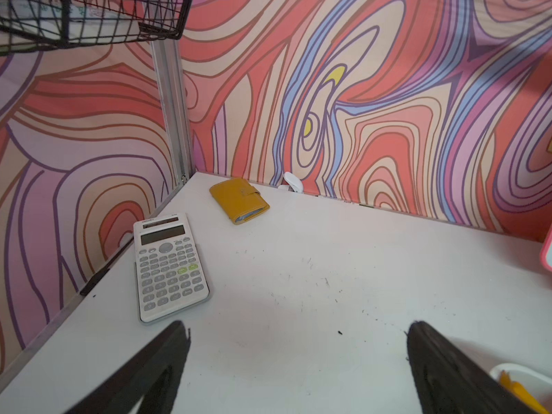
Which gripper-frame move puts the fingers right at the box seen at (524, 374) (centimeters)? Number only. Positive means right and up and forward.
[29, -23, 11]
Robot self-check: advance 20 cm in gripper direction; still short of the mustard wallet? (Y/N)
Y
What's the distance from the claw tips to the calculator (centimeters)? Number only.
30
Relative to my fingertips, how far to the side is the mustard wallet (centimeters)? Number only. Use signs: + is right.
-11
